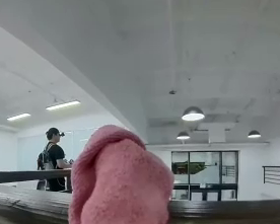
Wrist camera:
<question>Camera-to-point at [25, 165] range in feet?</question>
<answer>16.6 feet</answer>
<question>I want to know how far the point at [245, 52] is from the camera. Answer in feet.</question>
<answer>11.0 feet</answer>
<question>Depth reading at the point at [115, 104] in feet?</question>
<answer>9.1 feet</answer>
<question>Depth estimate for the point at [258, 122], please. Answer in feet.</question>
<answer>20.5 feet</answer>
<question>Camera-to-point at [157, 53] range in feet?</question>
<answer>11.9 feet</answer>
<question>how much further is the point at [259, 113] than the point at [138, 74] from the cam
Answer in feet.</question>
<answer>5.2 feet</answer>
